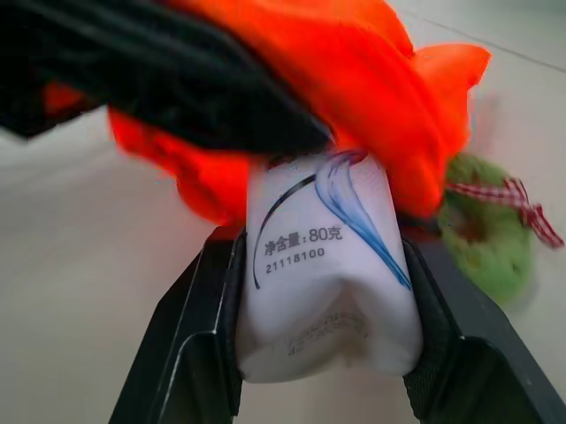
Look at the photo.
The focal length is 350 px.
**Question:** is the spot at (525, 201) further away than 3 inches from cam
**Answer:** Yes.

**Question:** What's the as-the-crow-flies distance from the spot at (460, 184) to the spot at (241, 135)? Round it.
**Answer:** 5 inches.

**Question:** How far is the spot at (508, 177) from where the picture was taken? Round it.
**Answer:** 6 inches.

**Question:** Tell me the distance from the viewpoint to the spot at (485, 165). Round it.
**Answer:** 7 inches.

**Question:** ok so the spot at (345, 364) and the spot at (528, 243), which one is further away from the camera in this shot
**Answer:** The spot at (528, 243).

